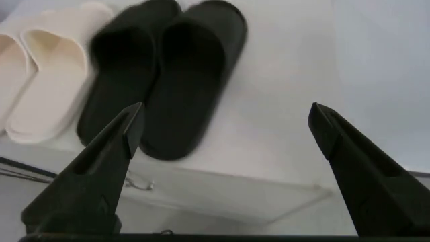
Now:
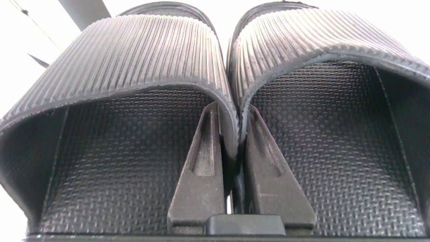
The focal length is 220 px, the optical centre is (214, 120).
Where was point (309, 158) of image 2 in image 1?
out of view
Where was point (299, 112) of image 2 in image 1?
out of view
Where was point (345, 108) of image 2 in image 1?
out of view
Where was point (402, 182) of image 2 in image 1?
out of view
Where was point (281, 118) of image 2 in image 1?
out of view
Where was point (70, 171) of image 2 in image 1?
out of view
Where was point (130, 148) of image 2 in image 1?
out of view
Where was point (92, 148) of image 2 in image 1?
out of view
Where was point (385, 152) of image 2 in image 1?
out of view
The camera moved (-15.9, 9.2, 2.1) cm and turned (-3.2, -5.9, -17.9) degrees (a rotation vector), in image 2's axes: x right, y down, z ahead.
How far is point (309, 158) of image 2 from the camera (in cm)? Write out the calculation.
Same point in image 1: out of view, so can't triangulate
Depth ≈ 14.0 cm
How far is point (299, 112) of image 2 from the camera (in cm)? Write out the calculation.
Same point in image 1: out of view, so can't triangulate
Depth ≈ 15.4 cm
